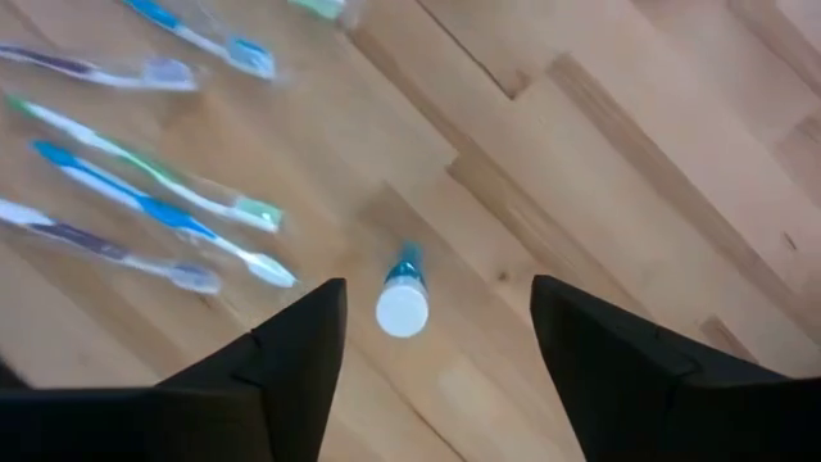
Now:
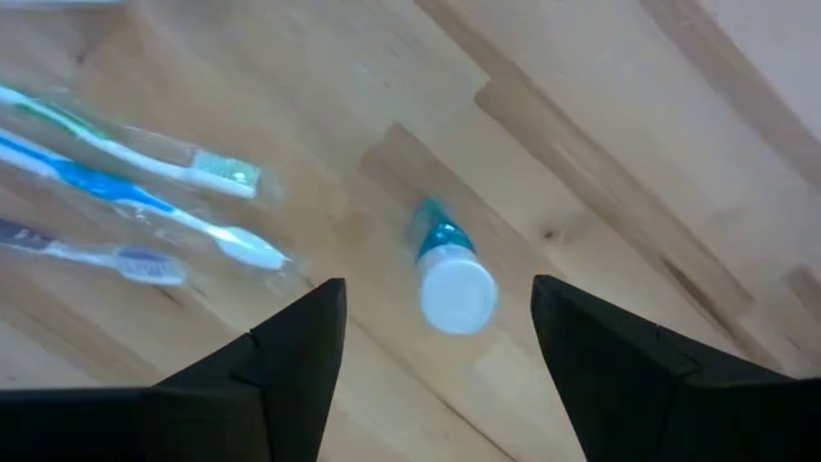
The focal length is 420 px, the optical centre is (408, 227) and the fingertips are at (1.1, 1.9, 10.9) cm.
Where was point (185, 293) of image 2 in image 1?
[217, 300]
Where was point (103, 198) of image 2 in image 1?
[168, 225]
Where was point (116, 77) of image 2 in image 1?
[189, 140]
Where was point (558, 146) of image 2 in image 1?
[511, 209]
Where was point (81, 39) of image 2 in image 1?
[167, 112]
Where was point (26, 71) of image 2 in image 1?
[128, 133]
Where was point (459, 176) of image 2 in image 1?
[432, 226]
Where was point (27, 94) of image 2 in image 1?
[127, 149]
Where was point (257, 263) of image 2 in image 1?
[274, 282]
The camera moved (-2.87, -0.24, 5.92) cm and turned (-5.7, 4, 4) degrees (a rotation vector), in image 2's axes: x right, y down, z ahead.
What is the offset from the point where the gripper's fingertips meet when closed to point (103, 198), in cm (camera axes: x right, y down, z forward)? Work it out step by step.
In image 1: (168, 225)
Lens distortion: small, but the shift is too small to rely on once the turn is undone
Estimated depth ≈ 19.3 cm
Right of the camera ≈ -14.2 cm
Down from the camera ≈ -1.4 cm
Offset = (right, down, depth) - fingertips = (-14.2, -1.4, 19.3) - (1.1, 1.9, 10.9) = (-15.3, -3.3, 8.4) cm
If I closed now, would that point be between the fingertips? no
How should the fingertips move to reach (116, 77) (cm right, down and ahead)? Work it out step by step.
In image 1: (189, 140)
Lens distortion: small
Without the rotation = (189, 140) rotated by (5.7, -4, -4) degrees = (137, 109)
Parallax in y = 109 - 77 = 32 px
Pixels from centre = 109 - 227 = -118 px
Depth = (focal length × move down - pixels from centre × move ahead) / parallax = (420 × (-0.24) - (-118) × 5.92) / 32 = (-100.8 - (-698.56)) / 32 = 597.76 / 32 = 18.7 cm
Right of the camera ≈ -13.2 cm
Down from the camera ≈ -6.8 cm
Offset = (right, down, depth) - fingertips = (-13.2, -6.8, 18.7) - (1.1, 1.9, 10.9) = (-14.3, -8.7, 7.8) cm
If I closed now, would that point be between the fingertips? no
